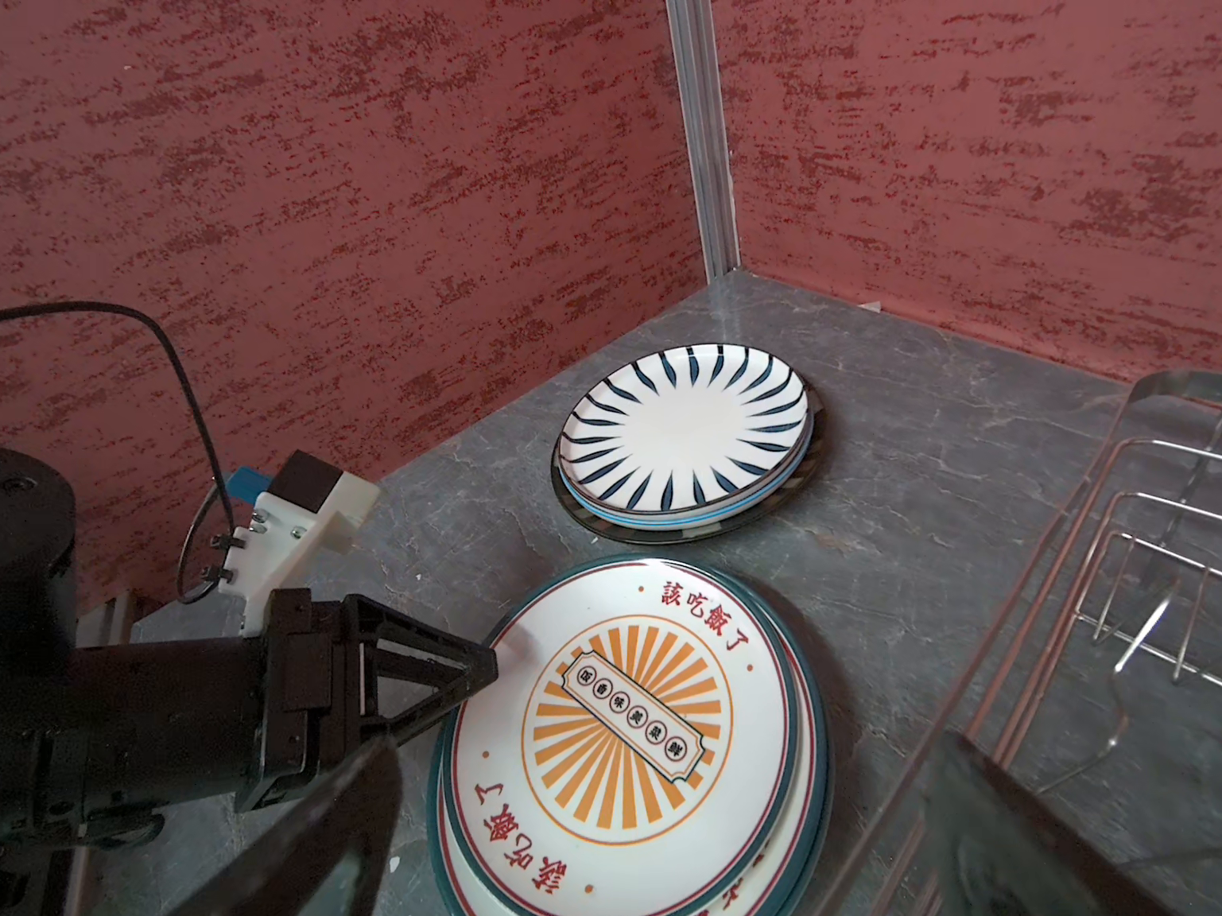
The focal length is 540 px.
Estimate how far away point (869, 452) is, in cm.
41.3
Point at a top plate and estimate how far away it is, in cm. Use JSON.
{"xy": [688, 425], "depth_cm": 44.1}
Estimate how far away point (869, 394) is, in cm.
46.2
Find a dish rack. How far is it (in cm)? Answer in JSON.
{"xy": [1191, 681], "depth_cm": 25.7}
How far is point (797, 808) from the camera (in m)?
0.232
